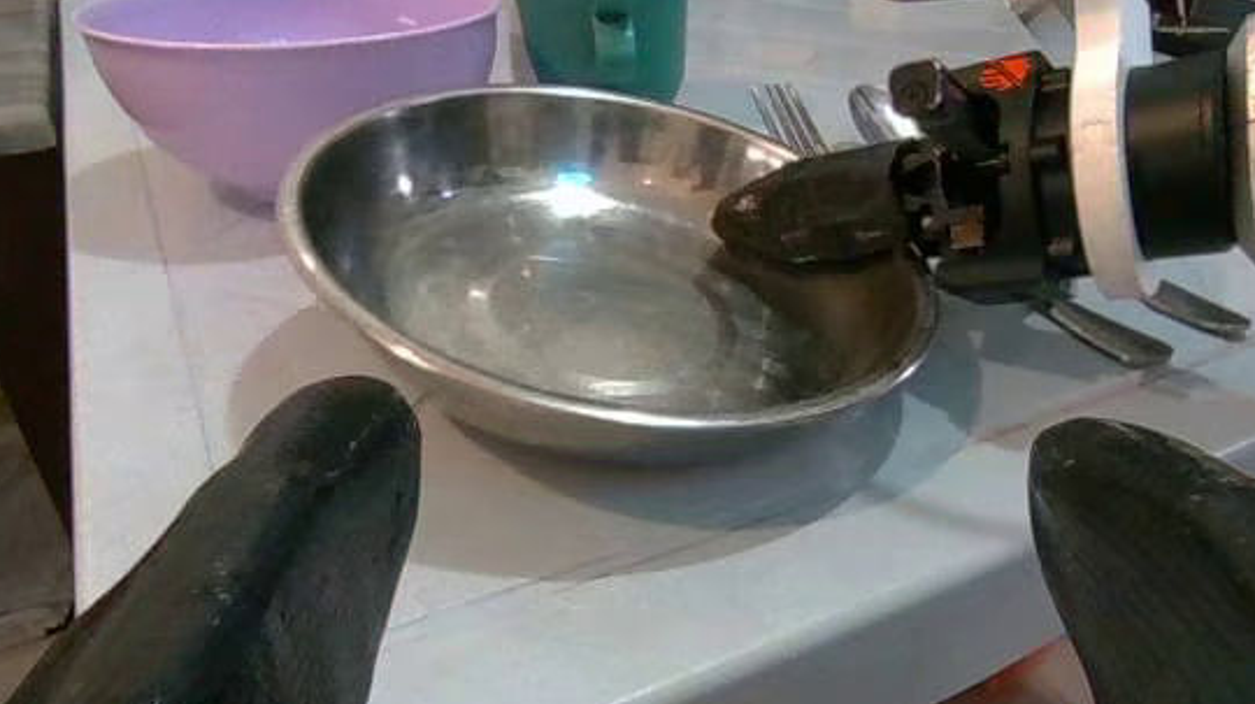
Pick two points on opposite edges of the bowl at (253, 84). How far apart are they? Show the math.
Physical size ≈ 12.1 cm
Endpoints: (112, 93), (488, 70)
Size in the image = sqrt((488 - 112)^2 + (93 - 70)^2) = 377 px
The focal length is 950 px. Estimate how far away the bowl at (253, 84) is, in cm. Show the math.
Depth = focal length * physical size / size in the image = 950 * 12.1 / 377 = 30.5 cm
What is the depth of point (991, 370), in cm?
24.6
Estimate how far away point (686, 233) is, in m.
0.299
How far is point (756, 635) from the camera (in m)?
0.169
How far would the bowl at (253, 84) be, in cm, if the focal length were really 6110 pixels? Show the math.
Depth = focal length * physical size / size in the image = 6110 * 12.1 / 377 = 196.1 cm
